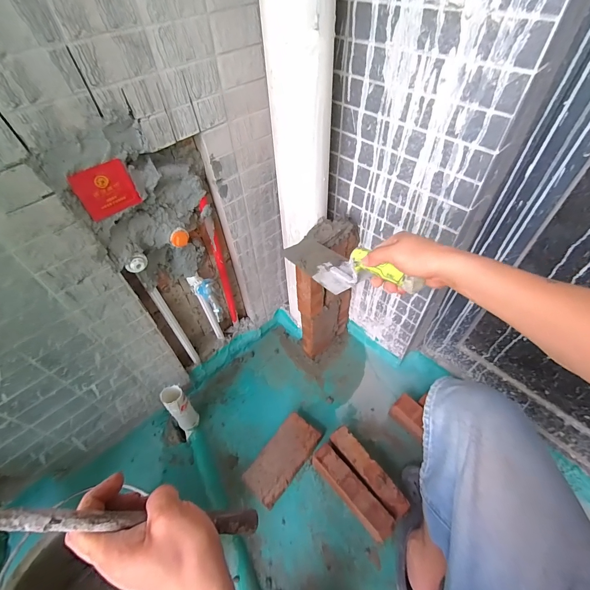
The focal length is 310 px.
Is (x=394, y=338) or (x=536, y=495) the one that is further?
(x=394, y=338)

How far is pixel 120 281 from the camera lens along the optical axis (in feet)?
1.921

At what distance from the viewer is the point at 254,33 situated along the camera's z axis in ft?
1.659

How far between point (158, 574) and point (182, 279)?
0.594m

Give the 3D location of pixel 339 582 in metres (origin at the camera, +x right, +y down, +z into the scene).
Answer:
(0.097, 0.629, 0.673)

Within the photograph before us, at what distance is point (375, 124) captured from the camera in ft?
1.865

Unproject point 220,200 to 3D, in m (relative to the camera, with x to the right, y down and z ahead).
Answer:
(-0.158, -0.201, 0.654)

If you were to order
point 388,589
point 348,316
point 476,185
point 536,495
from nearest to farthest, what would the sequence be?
point 536,495
point 476,185
point 388,589
point 348,316

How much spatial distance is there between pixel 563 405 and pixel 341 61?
2.830 feet

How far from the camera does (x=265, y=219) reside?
2.517ft

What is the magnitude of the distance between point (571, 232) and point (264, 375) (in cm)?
81.9

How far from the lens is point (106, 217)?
509mm

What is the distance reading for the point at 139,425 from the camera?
0.877 metres

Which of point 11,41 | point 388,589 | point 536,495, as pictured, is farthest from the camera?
point 388,589

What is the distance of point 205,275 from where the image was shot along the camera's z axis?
785mm

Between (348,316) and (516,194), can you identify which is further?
(348,316)

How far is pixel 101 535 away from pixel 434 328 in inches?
31.84

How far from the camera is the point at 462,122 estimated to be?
0.463 m

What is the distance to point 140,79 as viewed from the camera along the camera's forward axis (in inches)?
17.20

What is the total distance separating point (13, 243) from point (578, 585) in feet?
2.754

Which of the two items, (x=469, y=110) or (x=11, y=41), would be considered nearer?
(x=11, y=41)

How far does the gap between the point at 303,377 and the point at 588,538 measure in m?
0.683

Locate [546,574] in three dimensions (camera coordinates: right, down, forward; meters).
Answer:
(0.294, 0.327, 0.360)
